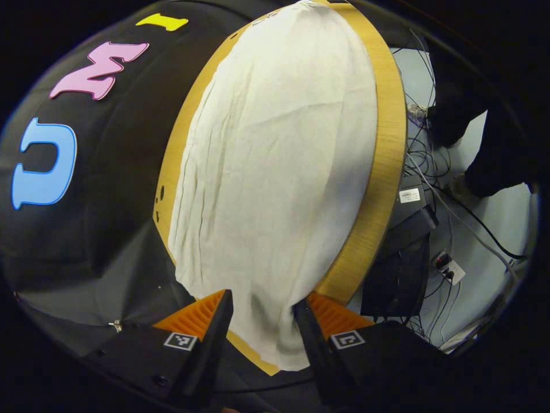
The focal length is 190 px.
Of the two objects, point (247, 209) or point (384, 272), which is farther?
point (384, 272)

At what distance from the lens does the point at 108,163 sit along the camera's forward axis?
0.405 meters

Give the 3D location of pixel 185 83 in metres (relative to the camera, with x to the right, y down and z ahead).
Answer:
(-0.330, -0.544, 0.491)

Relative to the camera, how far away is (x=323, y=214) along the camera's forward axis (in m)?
0.134

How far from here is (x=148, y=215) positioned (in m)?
0.640

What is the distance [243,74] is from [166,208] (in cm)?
44.3

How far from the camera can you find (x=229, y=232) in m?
0.218

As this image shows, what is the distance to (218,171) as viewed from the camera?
0.241 m

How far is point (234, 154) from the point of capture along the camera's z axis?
0.222 metres

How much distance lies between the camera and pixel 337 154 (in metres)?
0.132

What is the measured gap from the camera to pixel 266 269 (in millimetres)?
170

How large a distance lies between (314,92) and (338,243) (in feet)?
0.520

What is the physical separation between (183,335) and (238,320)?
15.5cm

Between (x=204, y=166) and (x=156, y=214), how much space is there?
47.9 centimetres

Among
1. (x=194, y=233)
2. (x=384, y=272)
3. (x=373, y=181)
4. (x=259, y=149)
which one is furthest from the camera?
(x=384, y=272)

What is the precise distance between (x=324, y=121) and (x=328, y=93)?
3.6 cm

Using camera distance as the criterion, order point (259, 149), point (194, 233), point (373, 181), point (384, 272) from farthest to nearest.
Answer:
point (384, 272) > point (194, 233) > point (259, 149) > point (373, 181)

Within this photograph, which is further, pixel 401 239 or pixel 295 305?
pixel 401 239

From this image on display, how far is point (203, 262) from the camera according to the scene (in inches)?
10.12

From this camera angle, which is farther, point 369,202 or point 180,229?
point 180,229

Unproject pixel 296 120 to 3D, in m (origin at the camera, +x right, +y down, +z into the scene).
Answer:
(0.022, -0.094, 0.159)

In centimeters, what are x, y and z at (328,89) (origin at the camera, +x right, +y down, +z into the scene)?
(5.3, -12.4, 13.4)

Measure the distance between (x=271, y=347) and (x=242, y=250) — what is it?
0.135 meters
